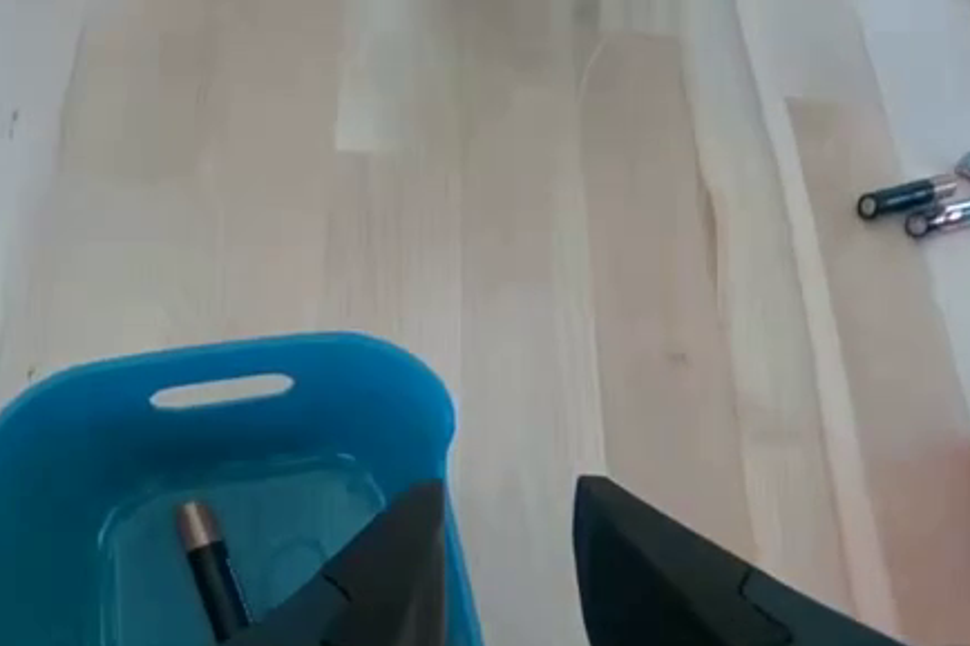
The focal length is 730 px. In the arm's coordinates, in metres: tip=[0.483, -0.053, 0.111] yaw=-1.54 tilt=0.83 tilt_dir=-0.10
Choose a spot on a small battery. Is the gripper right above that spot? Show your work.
Small battery: pixel (953, 215)
Where the gripper would land: (421, 629)
Offset right in the image ≈ 0.216 m
Offset up in the image ≈ 0.167 m
Image right, in the arm's axes = (cos(yaw), sin(yaw)) = (cos(-1.54), sin(-1.54)) = (0.031, -1.000)
Image up, in the arm's axes = (-sin(yaw), cos(yaw)) = (1.000, 0.031)
Move = offset right · image right + offset up · image up = 0.216 · (0.031, -1.000) + 0.167 · (1.000, 0.031) = (0.174, -0.211) m
New position = tip + move = (0.483, -0.053) + (0.174, -0.211) = (0.657, -0.264) m
Distance to move = √(0.174² + (-0.211)²) = 0.273 m
Lined up (within 0.02 m)? 0.273 ≥ 0.02, so no
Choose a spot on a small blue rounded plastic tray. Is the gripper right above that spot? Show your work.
Small blue rounded plastic tray: pixel (74, 595)
Where the gripper would land: (421, 629)
Offset right in the image ≈ -0.092 m
Offset up in the image ≈ 0.004 m
Image right, in the arm's axes = (cos(yaw), sin(yaw)) = (cos(-1.54), sin(-1.54)) = (0.031, -1.000)
Image up, in the arm's axes = (-sin(yaw), cos(yaw)) = (1.000, 0.031)
Move = offset right · image right + offset up · image up = -0.092 · (0.031, -1.000) + 0.004 · (1.000, 0.031) = (0.001, 0.092) m
New position = tip + move = (0.483, -0.053) + (0.001, 0.092) = (0.484, 0.039) m
Distance to move = √(0.001² + 0.092²) = 0.092 m
Lined up (within 0.02 m)? 0.092 ≥ 0.02, so no
